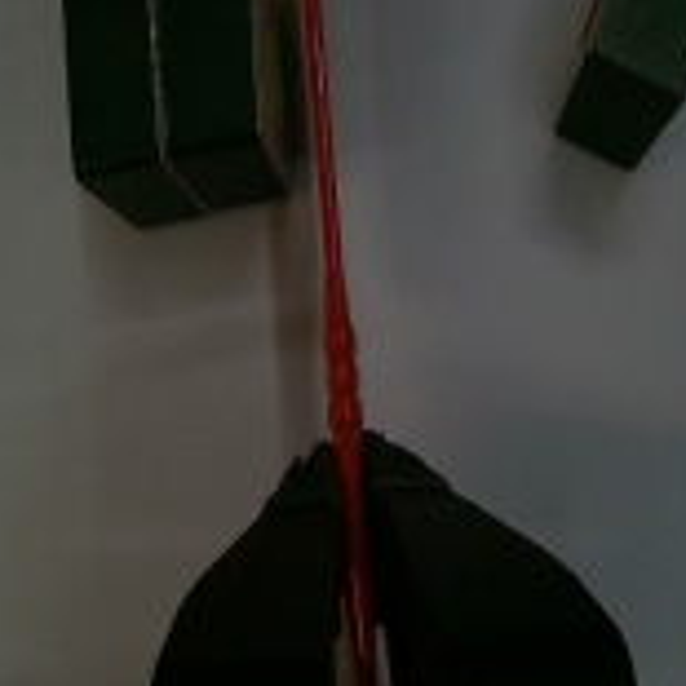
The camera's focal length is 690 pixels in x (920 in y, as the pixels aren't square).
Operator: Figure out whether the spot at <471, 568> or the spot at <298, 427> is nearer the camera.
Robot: the spot at <471, 568>
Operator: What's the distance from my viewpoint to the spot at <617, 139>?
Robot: 17.0 cm
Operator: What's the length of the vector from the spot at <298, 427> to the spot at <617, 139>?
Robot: 9.5 cm
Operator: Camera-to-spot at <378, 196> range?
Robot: 18.7 cm
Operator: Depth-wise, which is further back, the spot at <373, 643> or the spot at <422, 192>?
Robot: the spot at <422, 192>
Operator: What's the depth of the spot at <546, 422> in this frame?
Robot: 17.7 cm
